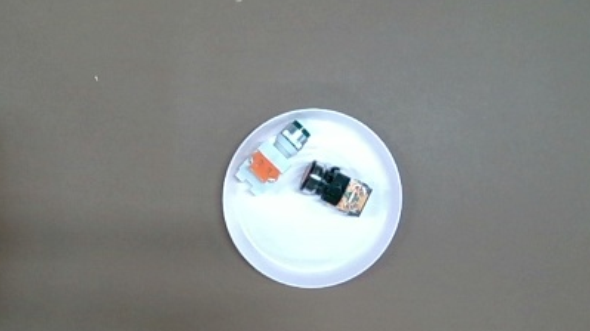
Does the white plate have a width larger than 0.1 m? Answer yes or no. -> yes
